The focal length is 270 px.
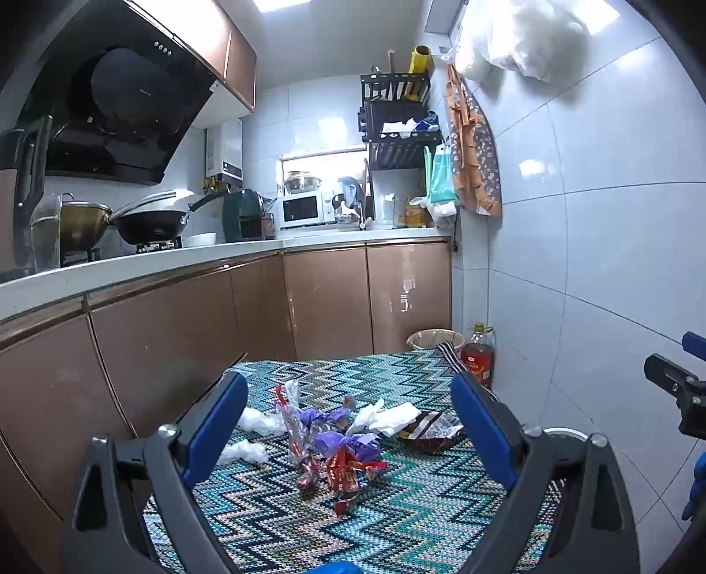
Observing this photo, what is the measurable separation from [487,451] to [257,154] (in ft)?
7.49

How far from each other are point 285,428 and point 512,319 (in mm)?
988

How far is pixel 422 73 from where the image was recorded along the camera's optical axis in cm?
112.2

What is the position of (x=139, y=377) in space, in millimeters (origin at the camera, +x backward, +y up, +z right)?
(-405, -162, -423)

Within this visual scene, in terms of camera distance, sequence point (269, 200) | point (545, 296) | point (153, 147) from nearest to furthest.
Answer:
point (545, 296)
point (153, 147)
point (269, 200)

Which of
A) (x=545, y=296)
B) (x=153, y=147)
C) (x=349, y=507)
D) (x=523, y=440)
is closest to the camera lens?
(x=523, y=440)

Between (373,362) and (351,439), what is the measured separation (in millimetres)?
316

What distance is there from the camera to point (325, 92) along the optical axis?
1.75 m

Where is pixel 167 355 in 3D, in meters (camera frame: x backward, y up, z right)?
(-0.506, -0.134, -0.416)

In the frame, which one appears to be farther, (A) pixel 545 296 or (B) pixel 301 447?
(A) pixel 545 296

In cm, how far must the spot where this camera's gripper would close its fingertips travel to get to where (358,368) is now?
52.9

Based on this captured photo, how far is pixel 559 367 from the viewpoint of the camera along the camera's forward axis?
0.65 meters

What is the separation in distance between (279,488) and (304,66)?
240.4 cm

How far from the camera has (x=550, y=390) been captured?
27.05 inches

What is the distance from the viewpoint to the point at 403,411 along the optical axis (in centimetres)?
38.3

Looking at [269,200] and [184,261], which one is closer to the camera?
[184,261]

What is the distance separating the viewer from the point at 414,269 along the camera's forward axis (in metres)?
1.41

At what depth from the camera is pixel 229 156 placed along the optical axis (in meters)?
1.55

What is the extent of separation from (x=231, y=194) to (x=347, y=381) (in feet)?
4.28

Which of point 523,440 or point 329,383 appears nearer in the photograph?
point 523,440

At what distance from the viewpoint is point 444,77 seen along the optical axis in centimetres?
98.3

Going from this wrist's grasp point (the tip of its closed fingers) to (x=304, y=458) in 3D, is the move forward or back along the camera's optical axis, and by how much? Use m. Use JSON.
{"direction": "forward", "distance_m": 0.201}

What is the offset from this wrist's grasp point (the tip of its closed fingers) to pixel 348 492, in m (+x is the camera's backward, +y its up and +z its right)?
(-0.140, -0.207, -0.001)

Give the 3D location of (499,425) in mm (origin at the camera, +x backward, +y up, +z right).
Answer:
(-76, -45, 52)

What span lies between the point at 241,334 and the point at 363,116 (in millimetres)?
1368

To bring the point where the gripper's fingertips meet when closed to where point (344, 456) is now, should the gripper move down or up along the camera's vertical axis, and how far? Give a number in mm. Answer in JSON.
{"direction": "down", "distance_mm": 157}

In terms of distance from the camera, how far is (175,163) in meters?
1.18
